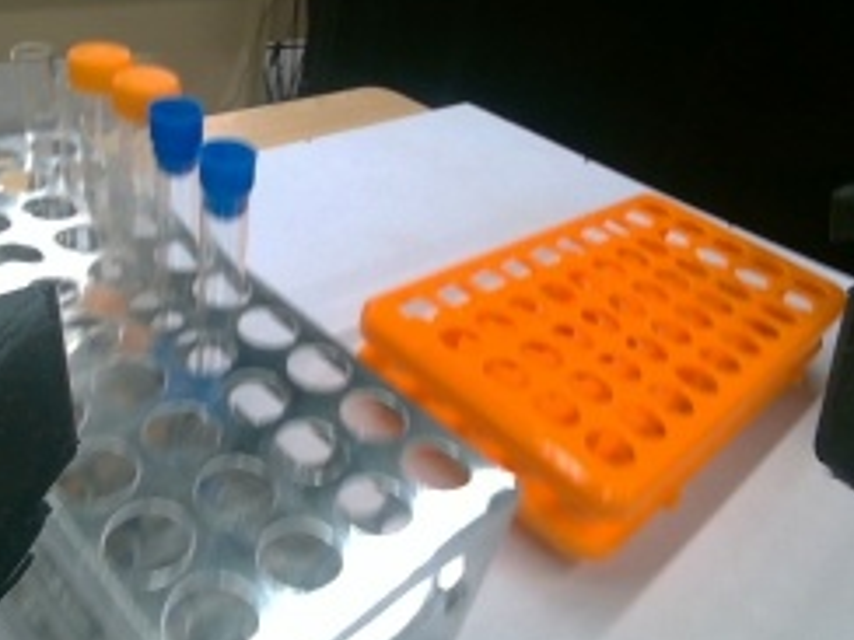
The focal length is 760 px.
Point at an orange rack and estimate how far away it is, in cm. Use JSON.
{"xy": [596, 347], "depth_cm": 30.2}
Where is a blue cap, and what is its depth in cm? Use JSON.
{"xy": [176, 113], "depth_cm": 22.1}
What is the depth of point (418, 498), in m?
0.186
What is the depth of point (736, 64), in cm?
108.6
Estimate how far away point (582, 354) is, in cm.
29.6
